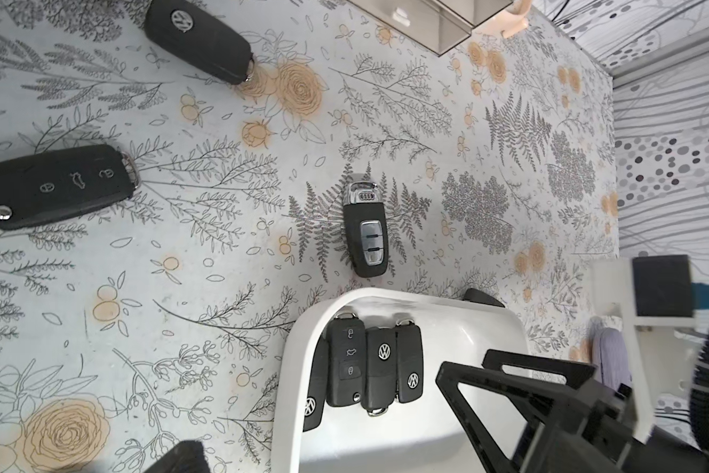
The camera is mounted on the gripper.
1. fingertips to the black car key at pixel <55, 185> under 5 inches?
no
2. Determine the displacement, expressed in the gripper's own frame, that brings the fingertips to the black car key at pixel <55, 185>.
6.7 inches to the left, 1.2 inches up and 4.9 inches forward
